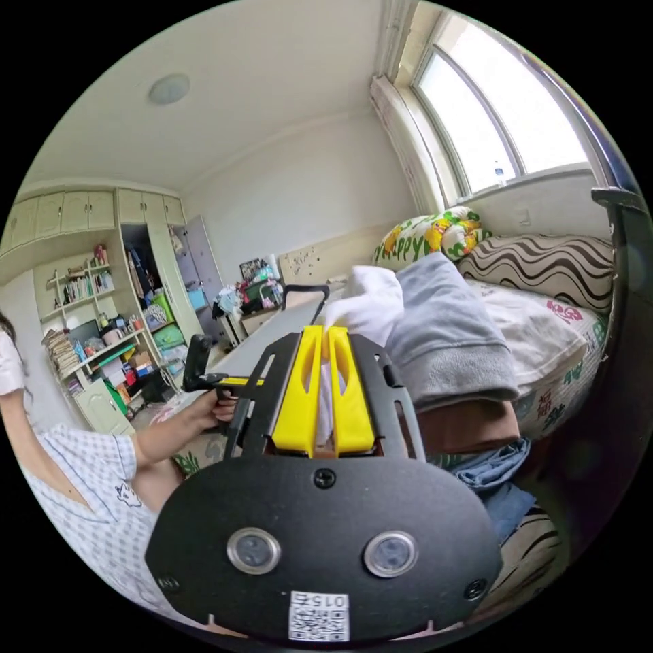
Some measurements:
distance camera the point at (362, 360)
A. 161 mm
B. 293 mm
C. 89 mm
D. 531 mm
C. 89 mm
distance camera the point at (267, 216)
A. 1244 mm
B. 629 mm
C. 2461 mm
C. 2461 mm
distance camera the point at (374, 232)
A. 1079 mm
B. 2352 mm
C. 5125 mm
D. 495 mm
B. 2352 mm
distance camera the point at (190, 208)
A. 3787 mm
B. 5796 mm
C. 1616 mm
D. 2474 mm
D. 2474 mm
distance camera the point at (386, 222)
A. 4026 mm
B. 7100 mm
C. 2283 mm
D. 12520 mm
C. 2283 mm
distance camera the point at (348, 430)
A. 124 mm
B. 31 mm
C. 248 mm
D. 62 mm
D. 62 mm
